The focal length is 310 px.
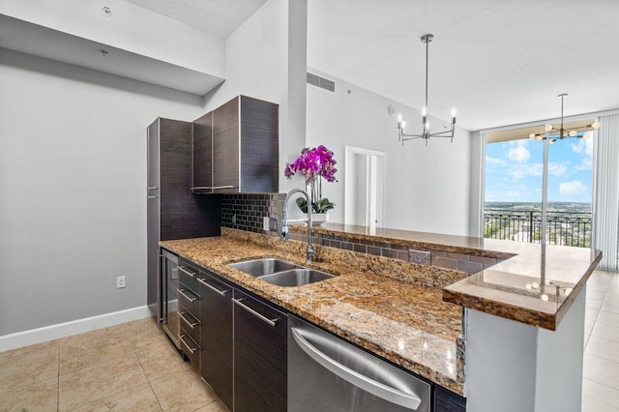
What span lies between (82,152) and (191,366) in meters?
2.23

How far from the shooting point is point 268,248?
2.62 m

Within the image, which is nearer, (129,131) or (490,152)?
(129,131)

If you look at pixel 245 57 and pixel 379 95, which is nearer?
pixel 245 57

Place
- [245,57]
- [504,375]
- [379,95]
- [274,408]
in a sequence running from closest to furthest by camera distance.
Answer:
[504,375]
[274,408]
[245,57]
[379,95]

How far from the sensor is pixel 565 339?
91 centimetres

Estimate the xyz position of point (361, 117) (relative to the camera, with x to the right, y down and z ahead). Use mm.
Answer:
(796, -1362, 4695)

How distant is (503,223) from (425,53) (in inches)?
213

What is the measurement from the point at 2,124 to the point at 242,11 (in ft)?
7.34

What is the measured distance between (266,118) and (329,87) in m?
2.13

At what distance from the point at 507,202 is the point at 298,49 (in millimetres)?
6722

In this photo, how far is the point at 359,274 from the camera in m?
1.70

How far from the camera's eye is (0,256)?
101 inches

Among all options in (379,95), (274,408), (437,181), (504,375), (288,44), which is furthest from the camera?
(437,181)

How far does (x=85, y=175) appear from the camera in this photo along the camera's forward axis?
2.94m

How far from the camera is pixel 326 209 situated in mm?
2412

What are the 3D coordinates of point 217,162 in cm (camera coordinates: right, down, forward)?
(-79, -37, 261)

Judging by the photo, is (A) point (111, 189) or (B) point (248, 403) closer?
(B) point (248, 403)

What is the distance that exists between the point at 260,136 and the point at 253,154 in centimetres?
16

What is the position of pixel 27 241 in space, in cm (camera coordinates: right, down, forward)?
(-246, 31, 266)

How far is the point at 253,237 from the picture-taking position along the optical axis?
112 inches

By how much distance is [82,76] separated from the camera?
290cm

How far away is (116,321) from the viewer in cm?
310
